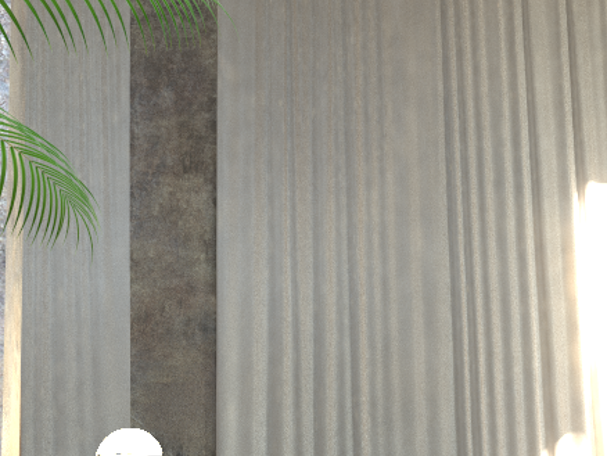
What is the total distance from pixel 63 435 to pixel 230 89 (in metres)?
4.08

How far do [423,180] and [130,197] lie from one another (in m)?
3.18

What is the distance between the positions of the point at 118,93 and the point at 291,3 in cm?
217

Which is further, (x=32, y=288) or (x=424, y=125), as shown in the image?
(x=424, y=125)

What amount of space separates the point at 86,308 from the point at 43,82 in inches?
96.3

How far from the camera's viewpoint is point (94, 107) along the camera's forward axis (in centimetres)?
1325

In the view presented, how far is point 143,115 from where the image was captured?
530 inches

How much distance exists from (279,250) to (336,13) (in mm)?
2840

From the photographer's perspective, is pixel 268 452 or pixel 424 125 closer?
pixel 268 452

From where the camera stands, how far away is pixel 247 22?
1368 centimetres

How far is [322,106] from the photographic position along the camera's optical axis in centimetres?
1354

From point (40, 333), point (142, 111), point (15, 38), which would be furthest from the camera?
point (142, 111)

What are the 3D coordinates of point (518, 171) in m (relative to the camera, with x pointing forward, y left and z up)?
(13.69, -2.44, 0.65)

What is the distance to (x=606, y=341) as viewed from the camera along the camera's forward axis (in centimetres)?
1339

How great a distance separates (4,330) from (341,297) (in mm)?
8942

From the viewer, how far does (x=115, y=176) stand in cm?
1313

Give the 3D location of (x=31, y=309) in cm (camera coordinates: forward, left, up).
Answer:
(1269, 275, -84)

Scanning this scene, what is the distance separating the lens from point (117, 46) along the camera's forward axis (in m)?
13.4

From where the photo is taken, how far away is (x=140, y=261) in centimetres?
1312

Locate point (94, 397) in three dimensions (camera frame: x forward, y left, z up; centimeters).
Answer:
(1259, 211, -172)

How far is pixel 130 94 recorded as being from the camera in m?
13.5

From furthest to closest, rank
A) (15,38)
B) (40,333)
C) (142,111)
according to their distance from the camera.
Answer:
1. (142,111)
2. (40,333)
3. (15,38)
